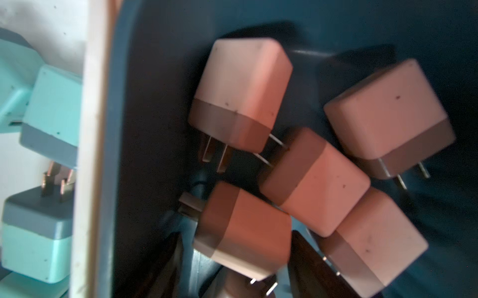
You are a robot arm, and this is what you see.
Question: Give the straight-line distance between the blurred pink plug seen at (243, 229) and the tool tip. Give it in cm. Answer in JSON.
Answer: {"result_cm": 2.6}

